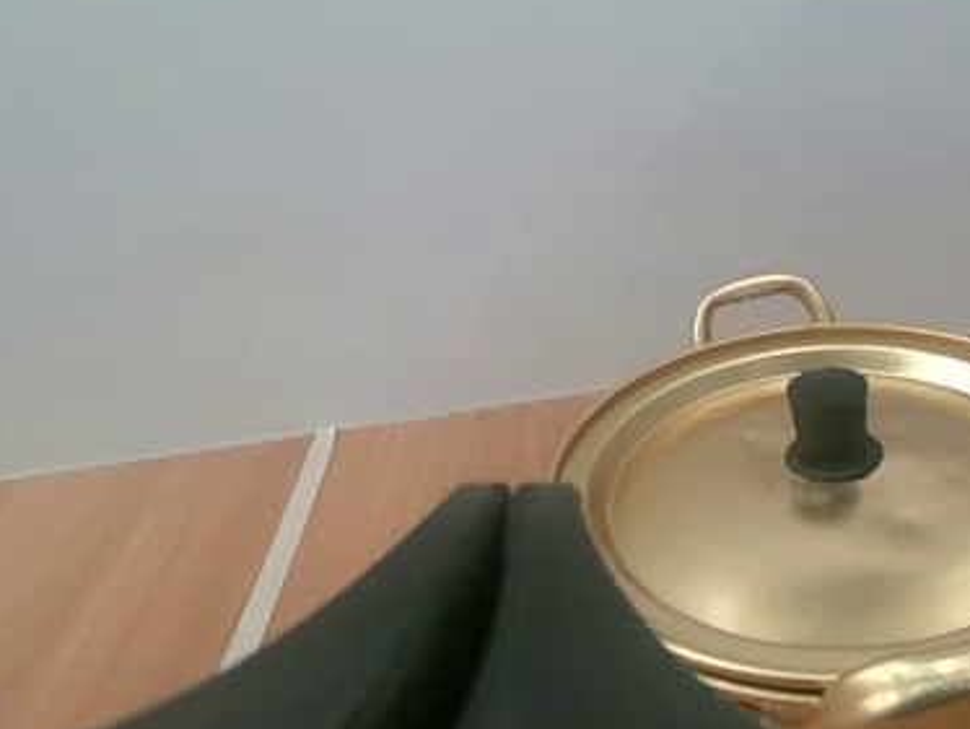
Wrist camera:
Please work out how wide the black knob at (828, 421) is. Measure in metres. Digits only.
0.021
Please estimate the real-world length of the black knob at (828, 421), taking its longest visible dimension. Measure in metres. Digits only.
0.033
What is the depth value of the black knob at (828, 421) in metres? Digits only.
0.282
